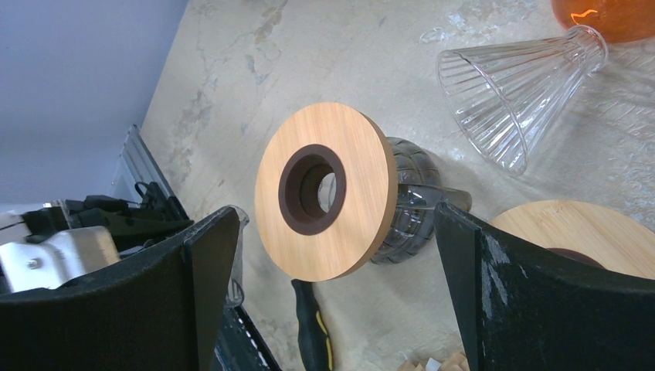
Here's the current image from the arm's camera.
estimated depth of the point at x=4, y=110: 0.581 m
range to the point at x=357, y=263: 0.198 m
the point at x=490, y=158 z-depth: 0.253 m
the point at x=363, y=107 distance from viewpoint: 0.338 m
distance from camera to the point at x=65, y=131: 0.654 m
depth reading for the point at x=100, y=83: 0.641 m
